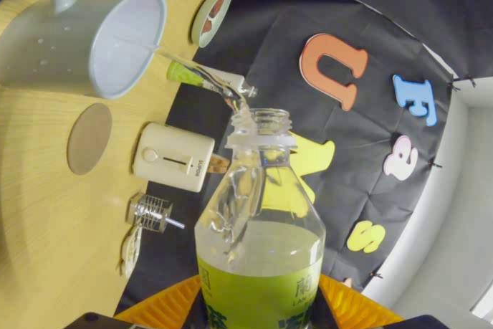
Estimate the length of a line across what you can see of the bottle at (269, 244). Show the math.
Real size ≈ 5.7 cm
Edges: (195, 244), (324, 244)
Apparent size = 324 - 195 = 129 px
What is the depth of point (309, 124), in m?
0.838
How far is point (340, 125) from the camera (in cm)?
88.2
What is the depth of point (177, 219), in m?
0.811
